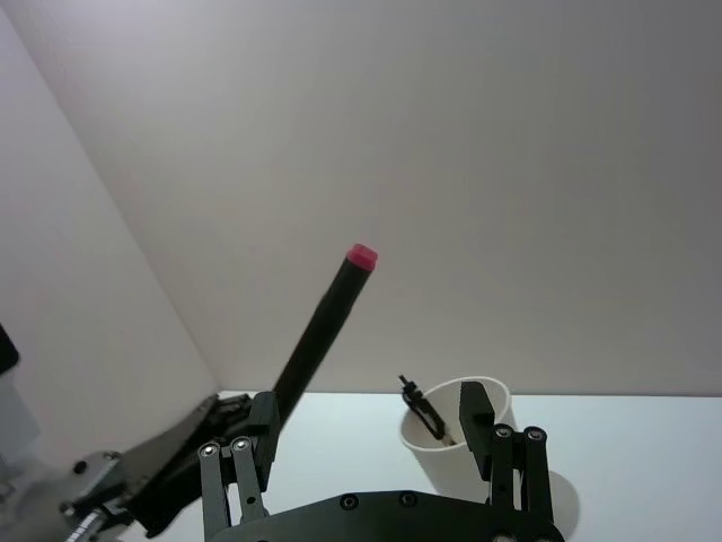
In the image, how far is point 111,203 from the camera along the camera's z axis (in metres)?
0.78

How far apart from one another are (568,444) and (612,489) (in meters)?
0.06

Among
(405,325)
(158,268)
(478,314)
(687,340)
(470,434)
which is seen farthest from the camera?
(158,268)

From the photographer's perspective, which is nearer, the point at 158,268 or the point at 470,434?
the point at 470,434

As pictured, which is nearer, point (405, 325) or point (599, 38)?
point (599, 38)

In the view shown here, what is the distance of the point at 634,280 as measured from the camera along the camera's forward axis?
38.9cm

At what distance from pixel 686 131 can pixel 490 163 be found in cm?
14.9

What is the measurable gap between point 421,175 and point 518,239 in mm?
118

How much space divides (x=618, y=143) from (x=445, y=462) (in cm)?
27.6

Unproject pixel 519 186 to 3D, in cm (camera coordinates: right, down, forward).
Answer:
(14.8, -7.8, 40.8)

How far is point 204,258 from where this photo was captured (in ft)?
2.55

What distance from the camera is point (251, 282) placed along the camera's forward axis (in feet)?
2.42

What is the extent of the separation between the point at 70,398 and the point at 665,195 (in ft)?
2.67

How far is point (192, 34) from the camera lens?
54.2 centimetres

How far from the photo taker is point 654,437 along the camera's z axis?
1.249 feet

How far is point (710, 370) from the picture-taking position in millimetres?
389

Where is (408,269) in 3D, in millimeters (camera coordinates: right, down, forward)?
(61, -2, 537)

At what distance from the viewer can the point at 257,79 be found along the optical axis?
52.4cm

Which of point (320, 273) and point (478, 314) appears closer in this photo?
point (478, 314)

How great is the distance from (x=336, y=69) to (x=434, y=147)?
0.436ft

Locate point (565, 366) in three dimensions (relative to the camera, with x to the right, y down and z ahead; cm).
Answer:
(22.2, 10.2, 47.4)

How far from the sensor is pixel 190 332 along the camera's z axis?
3.186 feet

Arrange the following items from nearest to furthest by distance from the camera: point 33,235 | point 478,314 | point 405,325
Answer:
1. point 478,314
2. point 405,325
3. point 33,235
